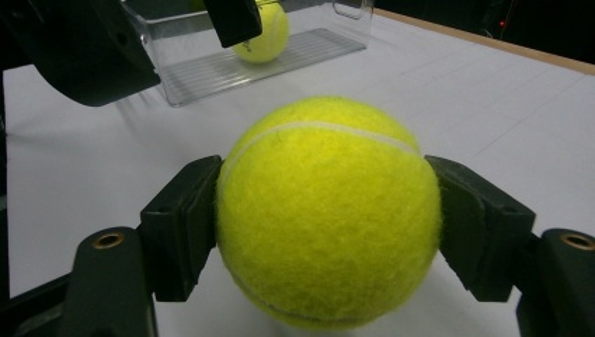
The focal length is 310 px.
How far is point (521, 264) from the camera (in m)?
0.07
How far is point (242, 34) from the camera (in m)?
0.15
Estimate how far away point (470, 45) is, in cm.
38.5
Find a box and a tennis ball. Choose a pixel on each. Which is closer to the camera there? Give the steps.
Box: pixel (201, 69), depth ≈ 26.6 cm
Tennis ball: pixel (329, 218), depth ≈ 5.3 cm
Comparison: 5.3 < 26.6
Closer to the camera: tennis ball
